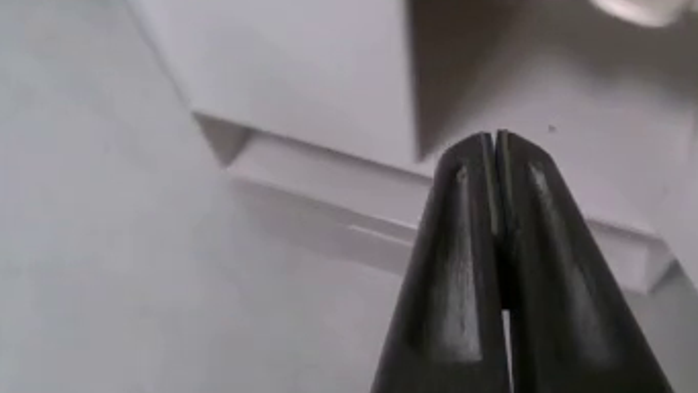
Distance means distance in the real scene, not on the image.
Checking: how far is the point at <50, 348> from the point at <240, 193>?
0.301 metres.

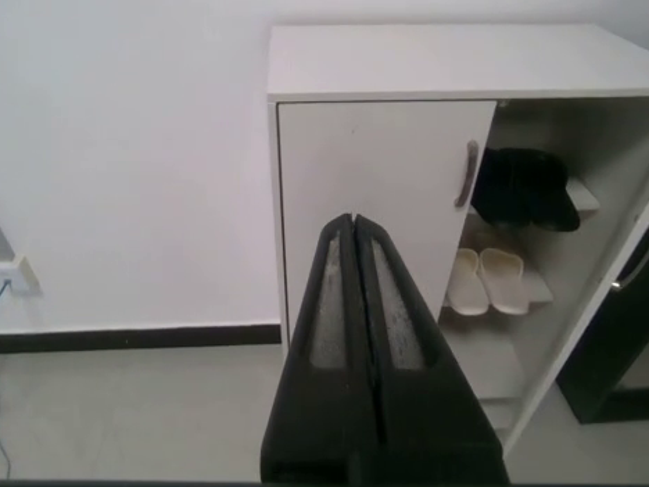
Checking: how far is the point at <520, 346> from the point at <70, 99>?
1.107 metres.

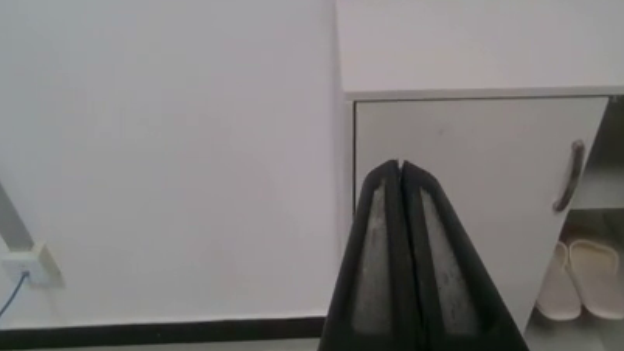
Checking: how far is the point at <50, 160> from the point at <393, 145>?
0.696 metres.

